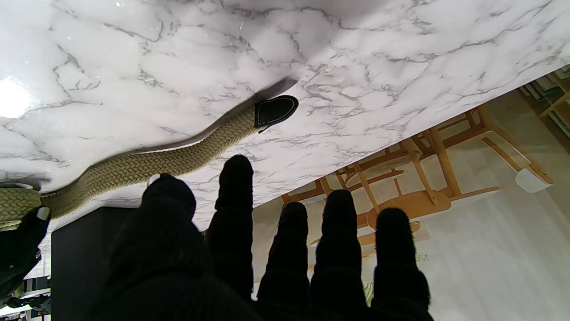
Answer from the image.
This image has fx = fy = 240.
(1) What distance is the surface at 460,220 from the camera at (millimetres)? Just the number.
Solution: 507
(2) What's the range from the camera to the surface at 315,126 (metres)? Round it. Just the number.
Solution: 0.29
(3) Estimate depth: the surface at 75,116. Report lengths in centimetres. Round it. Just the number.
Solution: 18
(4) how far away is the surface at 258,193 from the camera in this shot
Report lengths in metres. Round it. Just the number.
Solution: 0.50
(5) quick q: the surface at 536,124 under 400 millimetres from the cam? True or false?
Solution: false
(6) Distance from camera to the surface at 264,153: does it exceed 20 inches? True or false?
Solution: false
